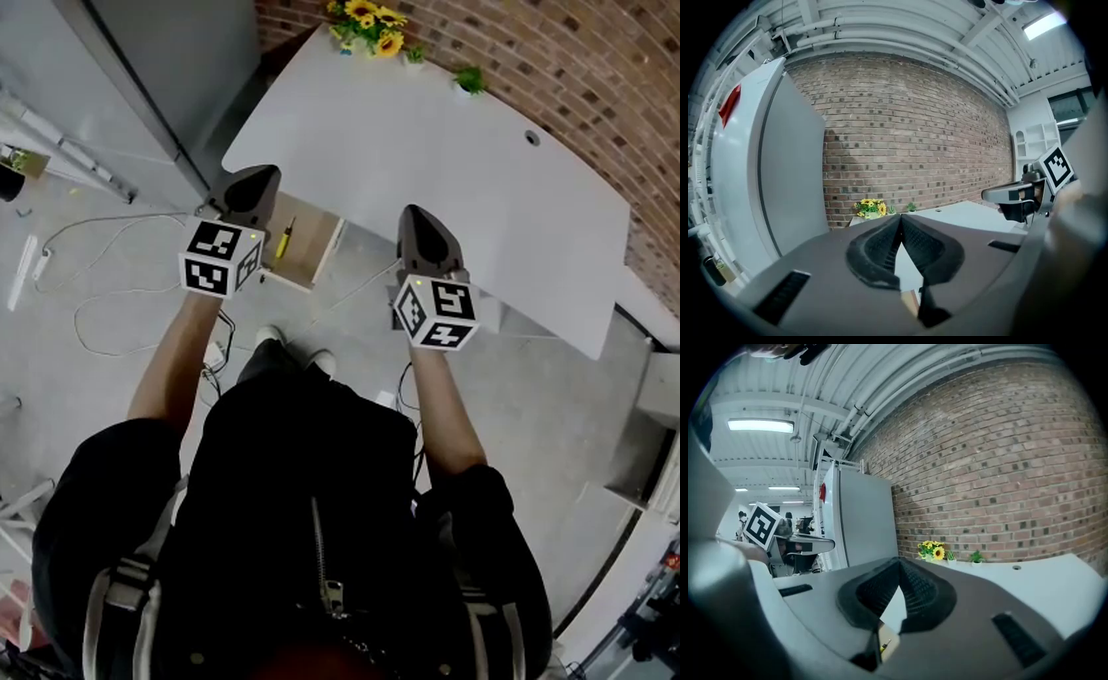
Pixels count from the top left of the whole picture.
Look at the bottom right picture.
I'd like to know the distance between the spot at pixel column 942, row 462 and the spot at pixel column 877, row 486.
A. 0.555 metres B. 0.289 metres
A.
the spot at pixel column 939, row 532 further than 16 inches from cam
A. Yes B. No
A.
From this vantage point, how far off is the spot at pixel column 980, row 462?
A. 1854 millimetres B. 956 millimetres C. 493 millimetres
C.
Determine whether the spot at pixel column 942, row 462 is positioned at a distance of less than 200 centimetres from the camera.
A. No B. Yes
B.
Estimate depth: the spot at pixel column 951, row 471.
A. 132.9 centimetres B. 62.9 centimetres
B.
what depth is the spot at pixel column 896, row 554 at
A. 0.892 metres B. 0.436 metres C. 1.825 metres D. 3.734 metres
A.
